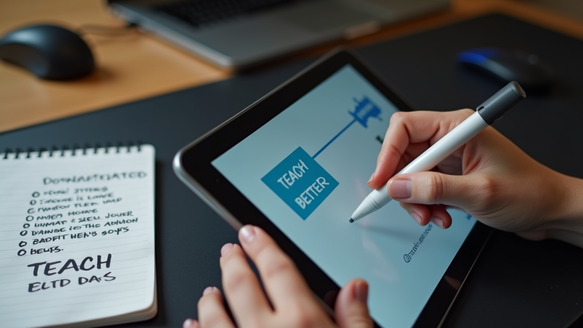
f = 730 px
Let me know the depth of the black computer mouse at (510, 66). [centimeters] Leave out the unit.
74.2
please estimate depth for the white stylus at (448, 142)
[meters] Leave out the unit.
0.501
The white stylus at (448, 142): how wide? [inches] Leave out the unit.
0.5
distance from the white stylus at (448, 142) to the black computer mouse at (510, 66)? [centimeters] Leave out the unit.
27.9
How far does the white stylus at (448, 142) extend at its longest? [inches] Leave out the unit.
5.8
